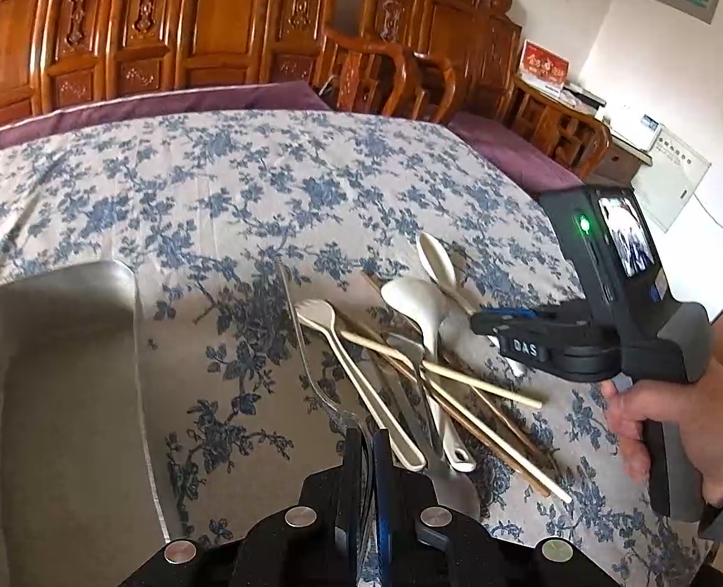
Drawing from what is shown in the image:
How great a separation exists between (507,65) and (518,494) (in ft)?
5.534

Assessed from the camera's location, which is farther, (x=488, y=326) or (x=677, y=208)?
(x=677, y=208)

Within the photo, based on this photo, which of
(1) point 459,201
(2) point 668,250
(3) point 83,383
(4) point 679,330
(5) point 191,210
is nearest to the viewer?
(4) point 679,330

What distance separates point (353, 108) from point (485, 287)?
0.769 meters

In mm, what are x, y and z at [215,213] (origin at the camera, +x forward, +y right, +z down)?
(349, -138, -79)

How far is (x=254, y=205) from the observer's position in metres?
0.370

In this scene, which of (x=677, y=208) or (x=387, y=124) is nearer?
(x=387, y=124)

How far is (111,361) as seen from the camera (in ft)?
0.689

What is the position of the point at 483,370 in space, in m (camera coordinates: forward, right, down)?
(0.283, 0.094, 0.057)

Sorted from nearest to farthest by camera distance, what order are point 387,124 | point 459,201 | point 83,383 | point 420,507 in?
point 420,507 → point 83,383 → point 459,201 → point 387,124

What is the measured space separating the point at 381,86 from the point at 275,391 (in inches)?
32.82

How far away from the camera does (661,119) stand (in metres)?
1.255

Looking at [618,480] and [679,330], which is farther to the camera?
[618,480]

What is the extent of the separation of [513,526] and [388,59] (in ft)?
3.016

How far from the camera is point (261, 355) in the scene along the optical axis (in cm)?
24.6

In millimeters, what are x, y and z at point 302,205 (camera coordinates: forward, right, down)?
(390, -60, -92)

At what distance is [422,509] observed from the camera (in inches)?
3.09

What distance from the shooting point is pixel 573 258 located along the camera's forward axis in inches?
7.27

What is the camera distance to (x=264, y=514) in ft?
0.566

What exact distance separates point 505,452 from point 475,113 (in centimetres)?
152.9

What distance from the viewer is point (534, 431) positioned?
25.1cm

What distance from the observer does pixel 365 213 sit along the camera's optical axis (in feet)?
1.325

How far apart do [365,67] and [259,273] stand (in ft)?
2.597
